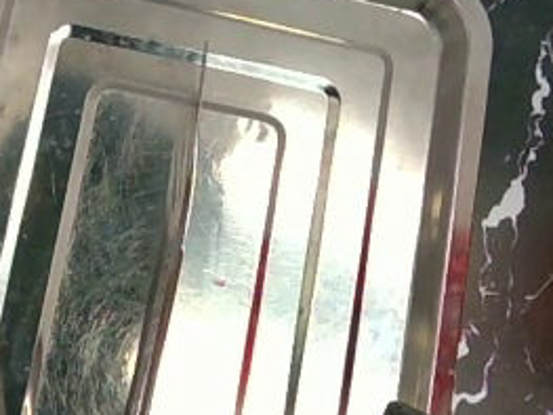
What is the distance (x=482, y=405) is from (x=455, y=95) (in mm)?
138

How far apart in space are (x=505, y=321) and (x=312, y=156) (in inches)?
4.40

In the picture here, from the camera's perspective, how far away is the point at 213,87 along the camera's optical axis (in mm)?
376

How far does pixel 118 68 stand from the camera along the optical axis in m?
0.37

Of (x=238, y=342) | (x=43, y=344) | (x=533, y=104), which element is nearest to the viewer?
(x=43, y=344)

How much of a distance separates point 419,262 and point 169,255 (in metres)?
0.11

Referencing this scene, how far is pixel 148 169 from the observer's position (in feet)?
1.17

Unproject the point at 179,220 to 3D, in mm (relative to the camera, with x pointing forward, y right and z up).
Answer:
(354, -42, -5)

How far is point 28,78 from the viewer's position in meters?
0.35

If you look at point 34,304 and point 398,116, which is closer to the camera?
point 34,304

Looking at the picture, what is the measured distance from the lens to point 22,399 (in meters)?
0.32

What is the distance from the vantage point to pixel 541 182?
1.327 feet

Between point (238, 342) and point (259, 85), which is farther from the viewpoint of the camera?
point (259, 85)

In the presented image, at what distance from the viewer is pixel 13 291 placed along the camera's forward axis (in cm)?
32.8

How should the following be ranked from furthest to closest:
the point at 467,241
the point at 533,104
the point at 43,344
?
the point at 533,104 > the point at 467,241 > the point at 43,344

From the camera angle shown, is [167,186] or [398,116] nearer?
[167,186]

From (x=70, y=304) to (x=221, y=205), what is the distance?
0.08 meters

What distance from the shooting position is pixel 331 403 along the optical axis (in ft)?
1.15

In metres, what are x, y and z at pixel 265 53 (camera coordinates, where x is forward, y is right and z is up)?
(0.387, -0.006, 0.068)

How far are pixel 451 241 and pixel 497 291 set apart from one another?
0.105 ft

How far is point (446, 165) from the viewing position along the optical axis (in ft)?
1.27

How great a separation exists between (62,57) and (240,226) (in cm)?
10.8

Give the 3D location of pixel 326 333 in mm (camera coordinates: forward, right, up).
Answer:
(357, 21, -54)
